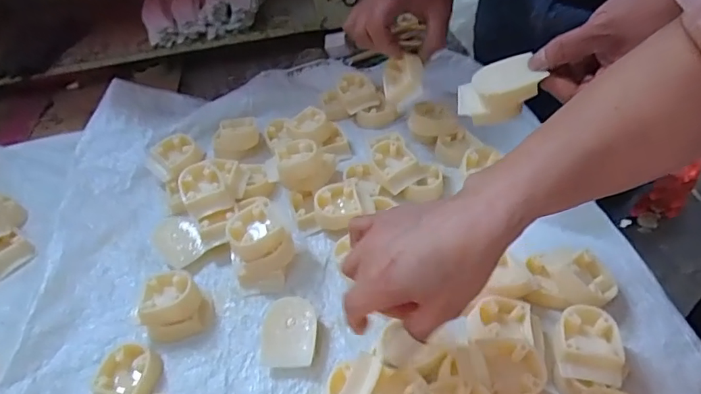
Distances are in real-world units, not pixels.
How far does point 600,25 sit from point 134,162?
21.62 inches

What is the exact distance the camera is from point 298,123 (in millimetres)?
633

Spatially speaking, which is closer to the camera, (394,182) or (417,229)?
(417,229)

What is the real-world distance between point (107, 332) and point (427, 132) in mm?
412

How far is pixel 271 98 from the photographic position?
0.720 metres

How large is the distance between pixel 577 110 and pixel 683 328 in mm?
252

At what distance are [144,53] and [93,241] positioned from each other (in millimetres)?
348

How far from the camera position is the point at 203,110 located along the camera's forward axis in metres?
0.675

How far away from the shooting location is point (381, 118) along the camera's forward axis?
0.663 m

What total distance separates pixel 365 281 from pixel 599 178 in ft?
0.518

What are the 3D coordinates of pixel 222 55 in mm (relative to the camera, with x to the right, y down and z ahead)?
(-210, -232, 797)

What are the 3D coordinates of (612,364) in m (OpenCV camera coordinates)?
(0.203, 0.130, 0.375)

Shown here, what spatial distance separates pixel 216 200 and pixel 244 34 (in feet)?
1.167

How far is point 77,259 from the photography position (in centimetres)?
52.4

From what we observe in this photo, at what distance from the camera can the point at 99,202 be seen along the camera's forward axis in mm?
578

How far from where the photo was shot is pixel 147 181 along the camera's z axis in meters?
0.612

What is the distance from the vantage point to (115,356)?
1.413 feet

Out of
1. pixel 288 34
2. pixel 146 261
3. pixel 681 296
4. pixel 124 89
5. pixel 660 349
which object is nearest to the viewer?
pixel 660 349

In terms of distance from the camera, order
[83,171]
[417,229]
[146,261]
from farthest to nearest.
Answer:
[83,171] → [146,261] → [417,229]

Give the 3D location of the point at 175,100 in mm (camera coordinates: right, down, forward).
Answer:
(-260, -143, 722)

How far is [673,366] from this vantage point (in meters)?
0.404

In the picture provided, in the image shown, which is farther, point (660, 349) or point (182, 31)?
point (182, 31)

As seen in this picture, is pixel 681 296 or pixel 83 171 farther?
pixel 681 296
